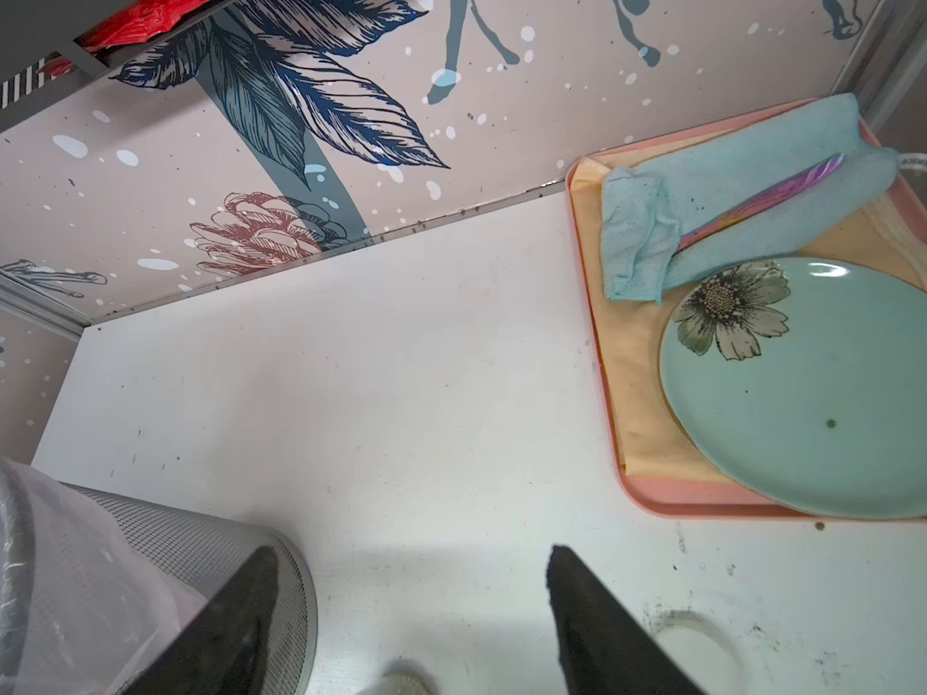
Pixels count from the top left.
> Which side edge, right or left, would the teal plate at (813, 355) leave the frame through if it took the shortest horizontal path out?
right
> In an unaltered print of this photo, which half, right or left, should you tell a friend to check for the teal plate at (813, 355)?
right
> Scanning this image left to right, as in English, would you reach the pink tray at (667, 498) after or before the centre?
after
